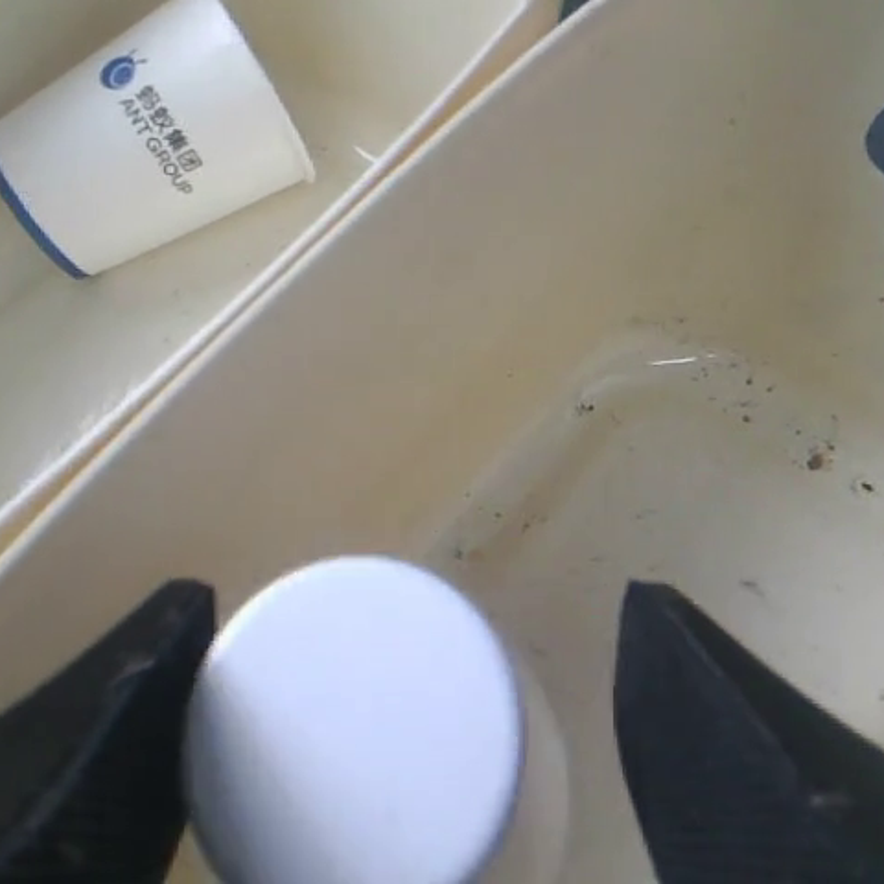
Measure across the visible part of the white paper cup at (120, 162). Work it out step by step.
True size ≈ 8.8 cm
Opposite edges: (20, 223), (266, 74)
Apparent size = √((266 − 20)² + (223 − 74)²) = 288 px
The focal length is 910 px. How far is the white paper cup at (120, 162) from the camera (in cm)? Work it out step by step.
Distance from the camera = focal length × true size ÷ apparent size = 910 × 8.8 ÷ 288 = 27.8 cm
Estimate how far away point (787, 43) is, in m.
0.194
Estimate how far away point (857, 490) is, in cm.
26.6
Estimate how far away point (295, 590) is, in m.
0.107
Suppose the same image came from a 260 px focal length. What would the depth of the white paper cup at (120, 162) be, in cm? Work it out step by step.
Distance from the camera = focal length × true size ÷ apparent size = 260 × 8.8 ÷ 288 = 7.9 cm
